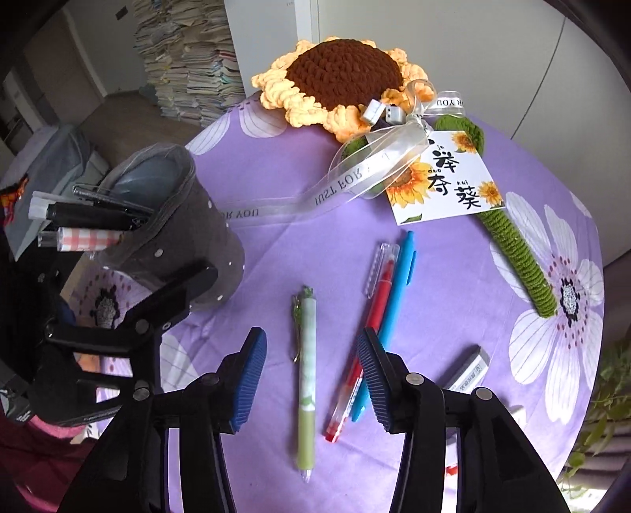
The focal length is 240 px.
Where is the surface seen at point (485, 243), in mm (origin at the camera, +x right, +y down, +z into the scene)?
(156, -24, 179)

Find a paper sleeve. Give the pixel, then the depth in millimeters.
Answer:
(467, 369), 134 millimeters

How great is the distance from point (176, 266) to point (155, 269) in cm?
1.1

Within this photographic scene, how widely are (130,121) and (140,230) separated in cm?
211.1

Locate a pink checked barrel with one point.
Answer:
(89,240)

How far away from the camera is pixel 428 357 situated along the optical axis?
149mm

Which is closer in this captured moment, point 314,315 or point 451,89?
point 314,315

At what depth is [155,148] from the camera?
0.098 m

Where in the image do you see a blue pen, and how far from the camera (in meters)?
(391,316), 0.155 meters

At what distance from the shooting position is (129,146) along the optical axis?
1.072 m

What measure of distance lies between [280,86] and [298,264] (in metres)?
0.192

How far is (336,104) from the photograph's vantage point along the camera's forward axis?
7.90 inches

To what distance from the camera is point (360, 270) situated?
175mm

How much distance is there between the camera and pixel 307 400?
13.9cm

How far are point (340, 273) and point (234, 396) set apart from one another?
0.395ft

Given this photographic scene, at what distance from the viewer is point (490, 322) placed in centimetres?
15.5

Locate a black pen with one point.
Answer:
(91,215)

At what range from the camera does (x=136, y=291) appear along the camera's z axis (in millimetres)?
172

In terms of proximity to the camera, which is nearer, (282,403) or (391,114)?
(282,403)

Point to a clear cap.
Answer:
(375, 271)

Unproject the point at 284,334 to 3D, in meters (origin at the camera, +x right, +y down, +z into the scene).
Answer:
(-0.019, 0.043, 0.160)

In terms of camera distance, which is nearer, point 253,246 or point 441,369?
point 441,369
